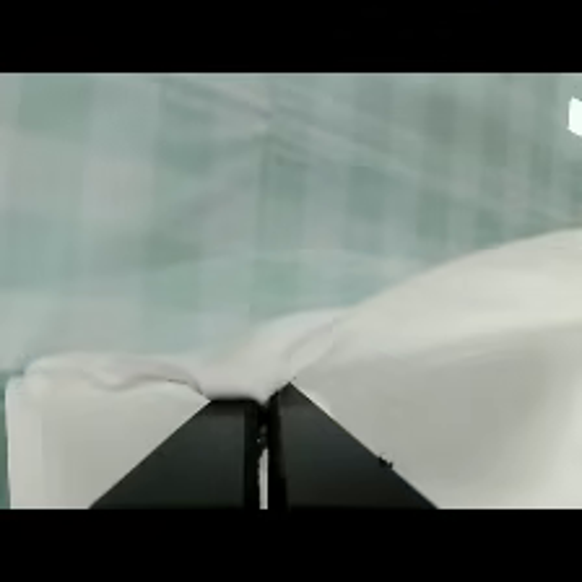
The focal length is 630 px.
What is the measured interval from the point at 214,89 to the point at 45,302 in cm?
16.9

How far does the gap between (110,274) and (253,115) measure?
14.4 centimetres

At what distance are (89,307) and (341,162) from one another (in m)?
0.215

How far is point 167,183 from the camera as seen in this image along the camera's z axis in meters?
0.371

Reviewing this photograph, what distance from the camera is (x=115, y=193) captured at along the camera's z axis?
35.2cm

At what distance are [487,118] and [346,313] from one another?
0.244 meters

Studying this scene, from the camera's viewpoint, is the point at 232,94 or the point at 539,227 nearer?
the point at 232,94

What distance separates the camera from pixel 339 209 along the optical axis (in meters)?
0.452

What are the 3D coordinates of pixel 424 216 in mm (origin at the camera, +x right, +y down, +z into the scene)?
(125, -68, 507)

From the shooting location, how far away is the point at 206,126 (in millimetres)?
387

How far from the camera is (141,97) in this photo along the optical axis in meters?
0.362

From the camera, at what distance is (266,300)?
16.20 inches

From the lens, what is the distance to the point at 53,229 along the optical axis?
0.331 metres

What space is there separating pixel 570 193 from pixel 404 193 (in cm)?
25.3

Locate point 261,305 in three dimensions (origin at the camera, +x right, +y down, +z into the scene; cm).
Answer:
(-0.7, 0.3, 40.9)

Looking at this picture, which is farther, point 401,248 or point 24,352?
point 401,248

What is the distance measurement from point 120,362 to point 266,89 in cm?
20.3

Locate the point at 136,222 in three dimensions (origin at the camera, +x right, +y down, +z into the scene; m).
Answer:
(-0.077, -0.045, 0.359)

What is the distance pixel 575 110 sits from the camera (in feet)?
2.124

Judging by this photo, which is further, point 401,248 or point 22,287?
point 401,248

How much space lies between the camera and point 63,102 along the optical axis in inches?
13.20
